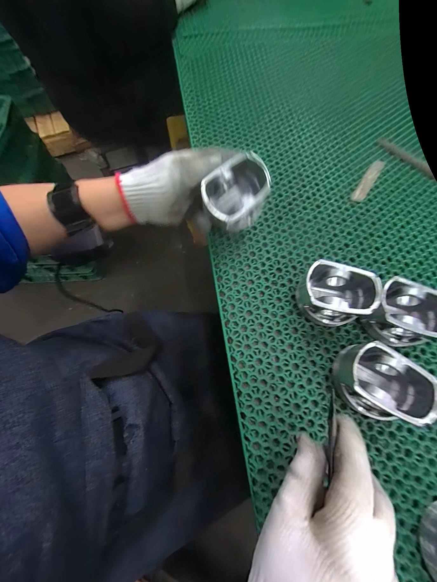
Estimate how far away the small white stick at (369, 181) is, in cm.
33.1
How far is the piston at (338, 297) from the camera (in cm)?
24.7
